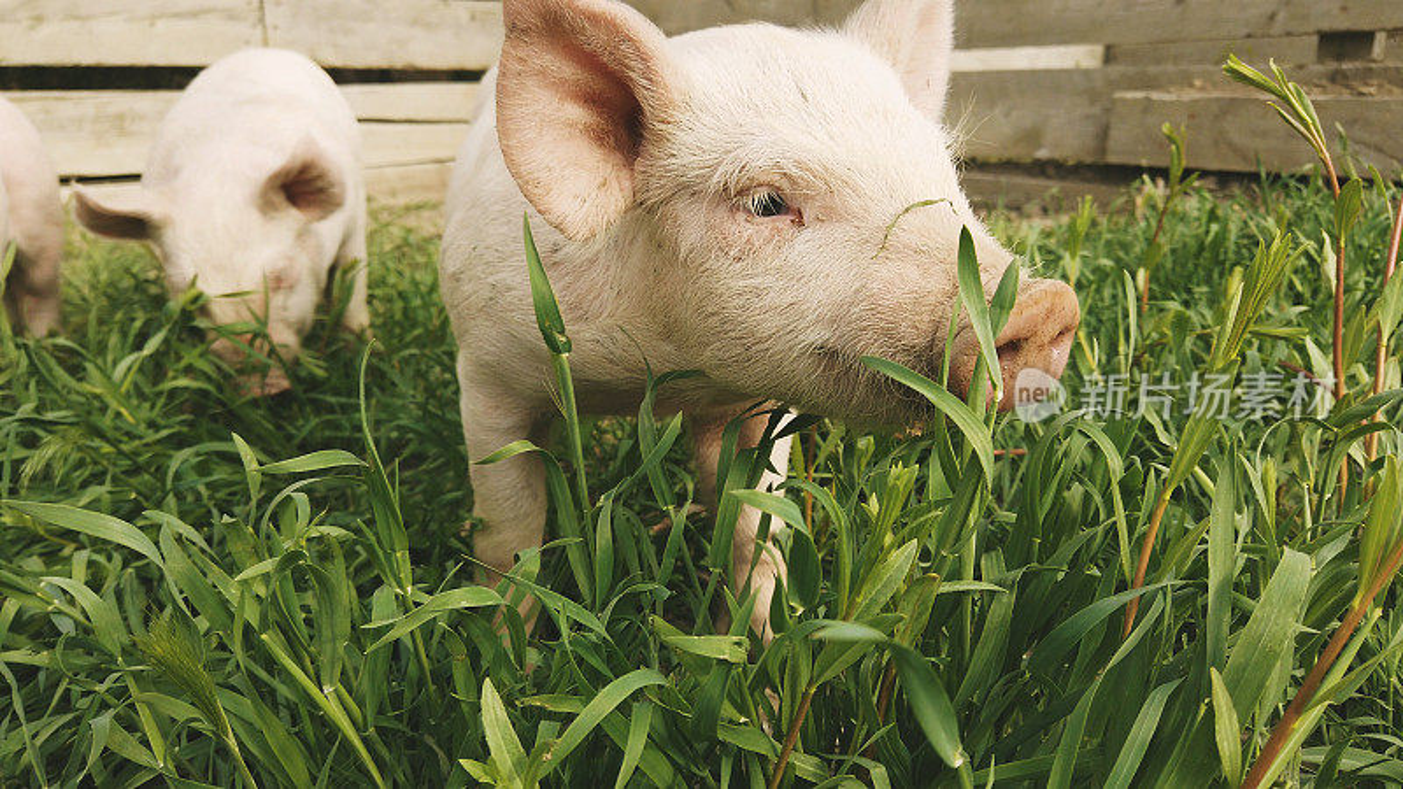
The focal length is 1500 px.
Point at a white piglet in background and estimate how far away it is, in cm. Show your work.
Pixel: (251, 200)
Edges: (248, 49), (262, 393)
Apparent size = √((262 - 248)² + (393 - 49)²) = 344 px
Actual size ≈ 29.0 cm
Depth = focal length · actual size / apparent size = 1500 · 29.0 / 344 = 126.5 cm
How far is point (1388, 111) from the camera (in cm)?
143.0
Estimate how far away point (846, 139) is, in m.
0.764
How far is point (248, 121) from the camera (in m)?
1.305
